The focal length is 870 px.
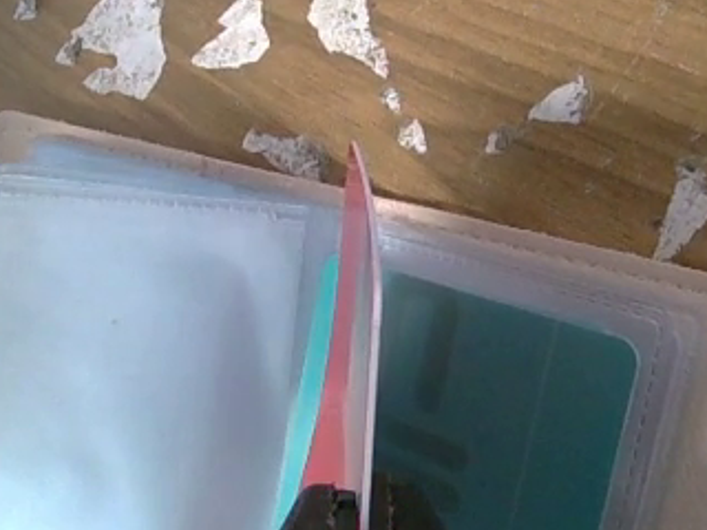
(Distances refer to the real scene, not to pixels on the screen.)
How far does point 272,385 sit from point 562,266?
53 mm

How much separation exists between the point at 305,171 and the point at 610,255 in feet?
0.182

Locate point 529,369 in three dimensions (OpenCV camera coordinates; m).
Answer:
(0.026, 0.015, 0.127)

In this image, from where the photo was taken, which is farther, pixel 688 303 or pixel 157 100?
pixel 157 100

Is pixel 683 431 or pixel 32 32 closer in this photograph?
pixel 683 431

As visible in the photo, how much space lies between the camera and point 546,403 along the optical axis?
0.126m

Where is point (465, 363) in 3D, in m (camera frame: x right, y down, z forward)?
(0.017, 0.015, 0.133)

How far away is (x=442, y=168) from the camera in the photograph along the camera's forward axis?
13.8cm

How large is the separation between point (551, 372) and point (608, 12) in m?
0.053

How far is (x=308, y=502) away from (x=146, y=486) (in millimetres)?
66

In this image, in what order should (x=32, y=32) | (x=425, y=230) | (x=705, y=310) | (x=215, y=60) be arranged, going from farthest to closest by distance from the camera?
(x=32, y=32)
(x=215, y=60)
(x=425, y=230)
(x=705, y=310)

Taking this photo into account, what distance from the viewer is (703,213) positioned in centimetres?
11.7

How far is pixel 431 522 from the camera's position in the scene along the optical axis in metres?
0.082

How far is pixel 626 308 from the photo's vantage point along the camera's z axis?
0.122 m

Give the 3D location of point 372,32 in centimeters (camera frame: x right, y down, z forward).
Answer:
(0.3, -4.0, 14.6)

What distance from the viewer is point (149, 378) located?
0.144m

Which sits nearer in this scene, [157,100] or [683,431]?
[683,431]

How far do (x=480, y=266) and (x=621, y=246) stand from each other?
22 mm

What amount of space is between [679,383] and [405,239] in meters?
0.047

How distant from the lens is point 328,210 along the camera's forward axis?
147 millimetres

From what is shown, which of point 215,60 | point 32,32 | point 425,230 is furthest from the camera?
point 32,32

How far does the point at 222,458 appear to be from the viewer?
14.7 cm

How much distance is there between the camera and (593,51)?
126mm
